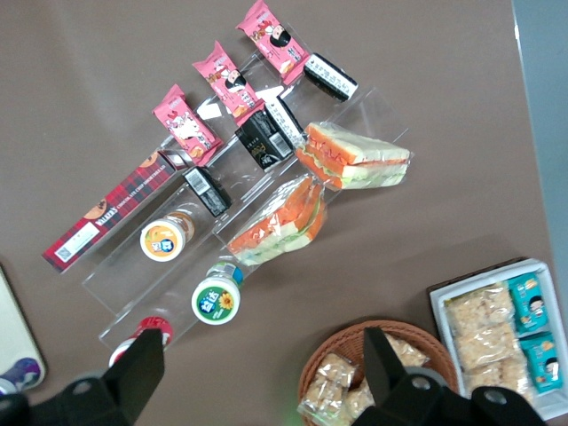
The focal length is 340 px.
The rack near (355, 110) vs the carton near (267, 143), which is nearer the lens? carton
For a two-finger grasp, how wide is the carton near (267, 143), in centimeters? 5.5
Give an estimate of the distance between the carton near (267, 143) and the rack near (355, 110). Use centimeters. 21.8
